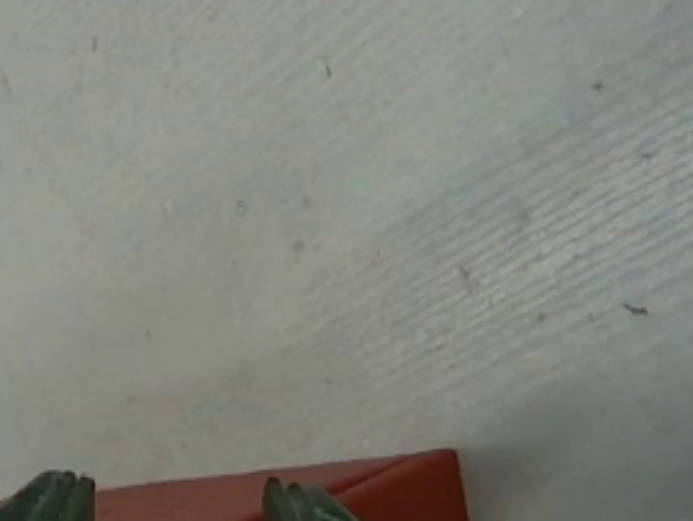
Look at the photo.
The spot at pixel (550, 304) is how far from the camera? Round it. 20 cm
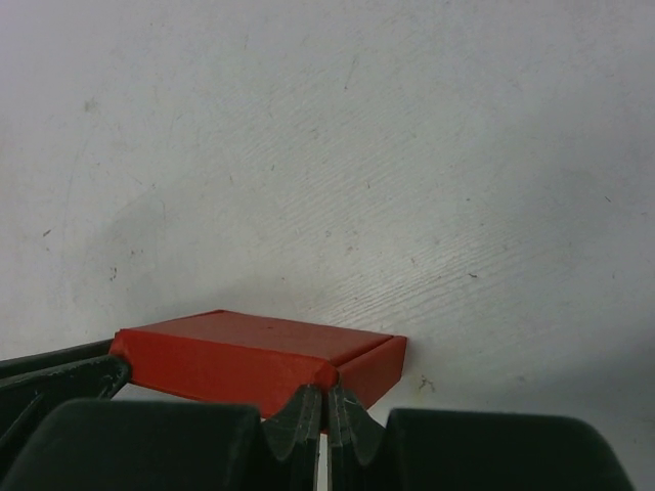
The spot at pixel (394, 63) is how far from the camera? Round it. 24 cm
